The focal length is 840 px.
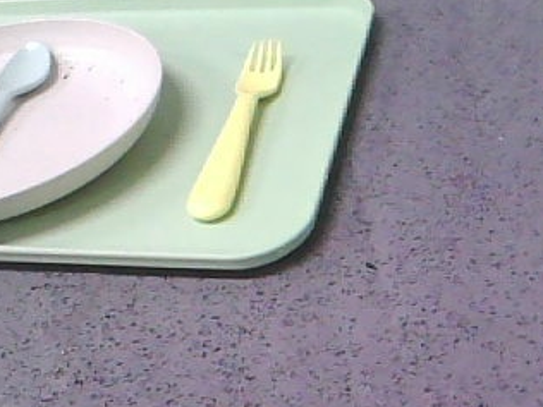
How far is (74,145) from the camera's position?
1.557 feet

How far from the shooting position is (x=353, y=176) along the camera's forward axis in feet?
1.387

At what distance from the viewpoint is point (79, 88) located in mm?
525

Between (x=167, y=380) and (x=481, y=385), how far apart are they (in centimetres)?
12.2

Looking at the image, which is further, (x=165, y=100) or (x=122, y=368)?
(x=165, y=100)

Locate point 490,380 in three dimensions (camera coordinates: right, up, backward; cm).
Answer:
(8.1, -6.6, -30.7)

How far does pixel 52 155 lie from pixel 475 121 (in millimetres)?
227

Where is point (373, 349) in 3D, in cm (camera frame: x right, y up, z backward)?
(4.0, -5.7, -32.8)

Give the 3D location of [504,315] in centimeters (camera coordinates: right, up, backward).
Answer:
(9.3, -4.5, -33.2)

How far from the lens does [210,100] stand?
0.498 metres

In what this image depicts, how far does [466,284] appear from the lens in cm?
34.9

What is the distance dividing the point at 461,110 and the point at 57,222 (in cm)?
21.8

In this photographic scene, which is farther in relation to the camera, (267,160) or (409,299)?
(267,160)

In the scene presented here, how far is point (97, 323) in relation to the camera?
0.366 m

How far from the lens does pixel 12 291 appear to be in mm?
391

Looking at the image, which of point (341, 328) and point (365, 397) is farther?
point (341, 328)

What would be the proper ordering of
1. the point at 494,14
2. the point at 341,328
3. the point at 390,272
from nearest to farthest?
the point at 341,328
the point at 390,272
the point at 494,14

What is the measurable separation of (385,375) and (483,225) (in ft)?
0.319

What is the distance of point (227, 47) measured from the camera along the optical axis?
548 mm

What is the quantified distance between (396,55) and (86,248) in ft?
0.733

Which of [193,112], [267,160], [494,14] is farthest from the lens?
[494,14]

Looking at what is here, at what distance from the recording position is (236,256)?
365 mm

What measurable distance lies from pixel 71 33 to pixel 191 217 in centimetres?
19.9
